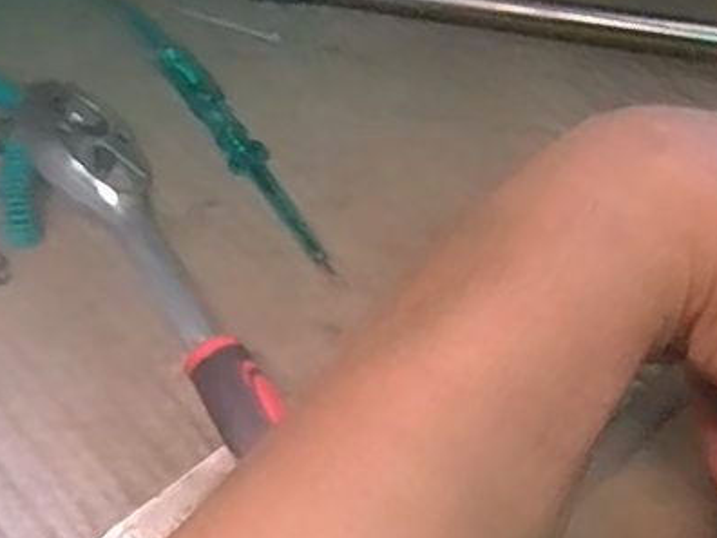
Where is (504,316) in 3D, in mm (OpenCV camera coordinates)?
(27, 9, 192)

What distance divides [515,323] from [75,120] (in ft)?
0.929

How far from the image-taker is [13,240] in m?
0.427

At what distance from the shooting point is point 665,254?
199 mm

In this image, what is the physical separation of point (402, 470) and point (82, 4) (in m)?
0.410

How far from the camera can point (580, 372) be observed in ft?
0.641

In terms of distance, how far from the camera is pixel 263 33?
0.490 m

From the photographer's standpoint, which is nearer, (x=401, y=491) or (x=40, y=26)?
(x=401, y=491)

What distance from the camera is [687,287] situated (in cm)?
20.2

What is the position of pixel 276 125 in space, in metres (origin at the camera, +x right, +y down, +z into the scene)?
(-0.036, -0.063, 0.464)

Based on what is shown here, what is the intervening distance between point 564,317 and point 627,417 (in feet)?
0.665

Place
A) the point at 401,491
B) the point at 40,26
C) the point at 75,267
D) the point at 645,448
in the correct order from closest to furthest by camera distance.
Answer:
the point at 401,491
the point at 645,448
the point at 75,267
the point at 40,26

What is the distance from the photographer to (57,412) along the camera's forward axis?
1.292 feet

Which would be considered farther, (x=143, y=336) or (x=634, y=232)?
(x=143, y=336)

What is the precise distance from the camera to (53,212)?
427 millimetres

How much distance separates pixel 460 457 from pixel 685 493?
8.84 inches

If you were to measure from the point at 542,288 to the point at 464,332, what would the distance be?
17 mm

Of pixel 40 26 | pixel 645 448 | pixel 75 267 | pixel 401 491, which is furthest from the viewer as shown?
pixel 40 26

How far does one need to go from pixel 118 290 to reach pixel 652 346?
260 mm

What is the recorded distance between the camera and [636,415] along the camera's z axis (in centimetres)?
38.2

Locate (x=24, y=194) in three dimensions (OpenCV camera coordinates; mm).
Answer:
(-135, -30, 426)

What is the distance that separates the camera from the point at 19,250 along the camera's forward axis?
0.427 meters
